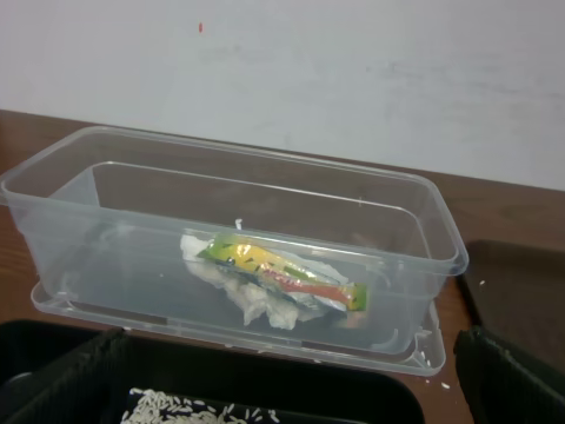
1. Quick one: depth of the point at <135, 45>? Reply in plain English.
Depth: 22.5 inches.
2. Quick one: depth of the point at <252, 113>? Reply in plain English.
Depth: 23.7 inches.
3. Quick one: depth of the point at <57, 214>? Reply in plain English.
Depth: 9.9 inches.
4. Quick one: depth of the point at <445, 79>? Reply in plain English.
Depth: 21.2 inches.
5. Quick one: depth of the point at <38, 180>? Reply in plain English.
Depth: 11.4 inches.
